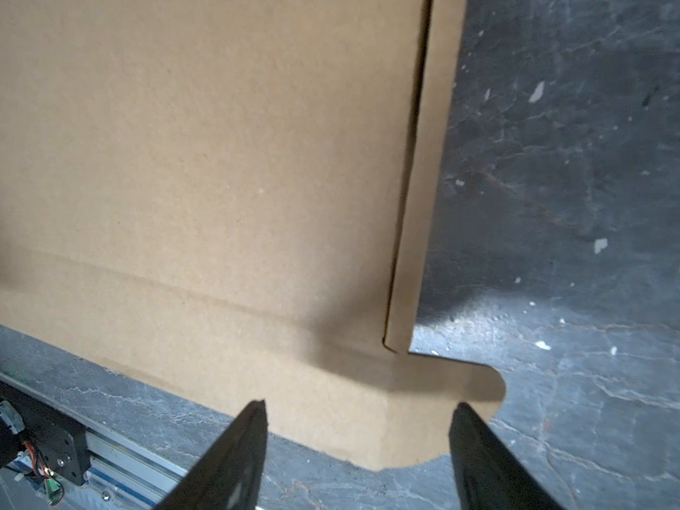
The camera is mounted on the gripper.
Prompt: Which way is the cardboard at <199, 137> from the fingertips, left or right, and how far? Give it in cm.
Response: Left: 5.8 centimeters

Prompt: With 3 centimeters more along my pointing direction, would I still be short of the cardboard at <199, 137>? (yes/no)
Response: Yes

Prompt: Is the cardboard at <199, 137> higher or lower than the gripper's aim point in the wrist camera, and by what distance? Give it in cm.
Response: Up: 7.4 centimeters

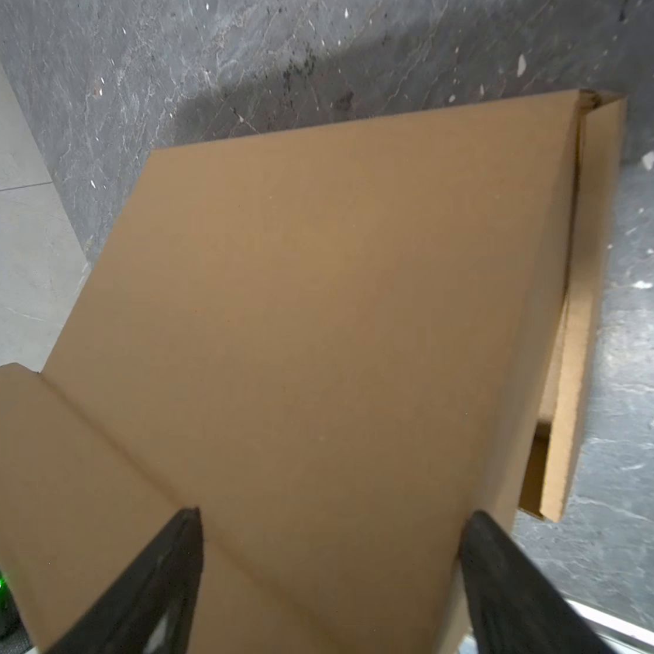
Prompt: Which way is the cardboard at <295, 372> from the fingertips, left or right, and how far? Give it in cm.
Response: Left: 1.5 centimeters

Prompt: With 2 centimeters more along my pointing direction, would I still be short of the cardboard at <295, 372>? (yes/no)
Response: Yes

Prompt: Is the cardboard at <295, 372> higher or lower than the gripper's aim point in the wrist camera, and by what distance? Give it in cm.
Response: Up: 0.9 centimeters

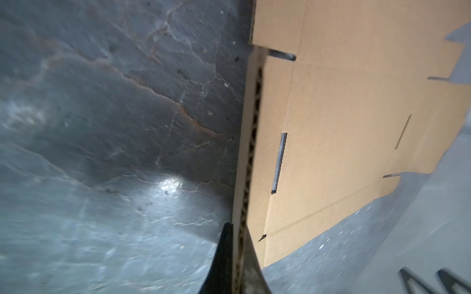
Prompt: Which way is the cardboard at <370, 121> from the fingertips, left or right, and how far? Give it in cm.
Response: Right: 15.0 centimeters

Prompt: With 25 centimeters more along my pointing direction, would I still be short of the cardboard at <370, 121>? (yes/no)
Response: No

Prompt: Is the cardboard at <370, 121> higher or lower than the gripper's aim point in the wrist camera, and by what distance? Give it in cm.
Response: Up: 2.3 centimeters

